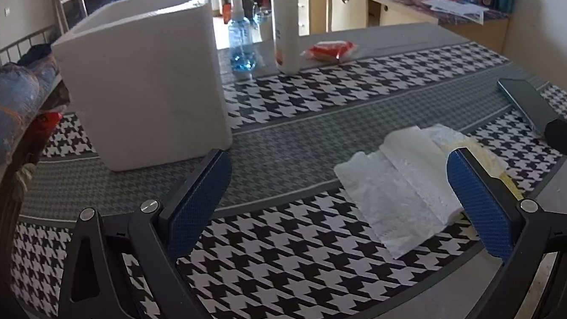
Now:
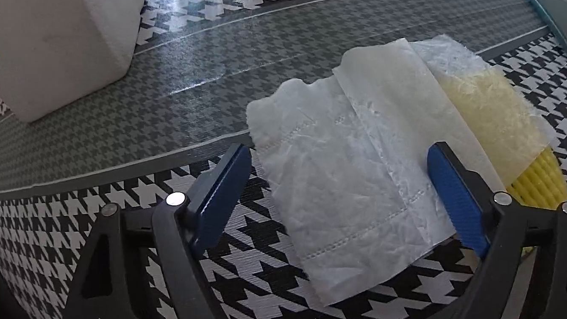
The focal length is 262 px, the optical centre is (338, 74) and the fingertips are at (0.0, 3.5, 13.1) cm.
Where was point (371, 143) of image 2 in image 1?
[406, 180]
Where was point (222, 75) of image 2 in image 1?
[310, 151]
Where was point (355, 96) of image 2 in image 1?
[394, 158]
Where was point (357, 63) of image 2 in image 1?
[393, 140]
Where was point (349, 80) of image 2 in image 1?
[390, 149]
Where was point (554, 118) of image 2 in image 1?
[513, 160]
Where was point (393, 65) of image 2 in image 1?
[413, 139]
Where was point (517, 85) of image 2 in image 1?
[486, 146]
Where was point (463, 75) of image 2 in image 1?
[451, 143]
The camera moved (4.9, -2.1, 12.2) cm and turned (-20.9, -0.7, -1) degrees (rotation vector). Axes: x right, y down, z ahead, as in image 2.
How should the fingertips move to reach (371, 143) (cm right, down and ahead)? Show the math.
Same point in image 1: (406, 180)
Lens distortion: too large to triangulate
Estimated depth ≈ 12.3 cm
Right of the camera ≈ 1.6 cm
Down from the camera ≈ 3.4 cm
Offset = (right, down, depth) − fingertips = (1.6, 3.4, 12.3) − (0.0, 3.5, 13.1) = (1.6, -0.1, -0.8) cm
Between the fingers? yes
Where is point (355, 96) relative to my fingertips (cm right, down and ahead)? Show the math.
Same point in image 1: (394, 158)
Lens distortion: too large to triangulate
Estimated depth ≈ 14.0 cm
Right of the camera = (x − centre x) × depth / focal length = (355 − 338) × 14.0 / 262 = 0.9 cm
Down from the camera = (y − centre y) × depth / focal length = (96 − 74) × 14.0 / 262 = 1.2 cm
Offset = (right, down, depth) − fingertips = (0.9, 1.2, 14.0) − (0.0, 3.5, 13.1) = (0.9, -2.3, 0.9) cm
Between the fingers? no
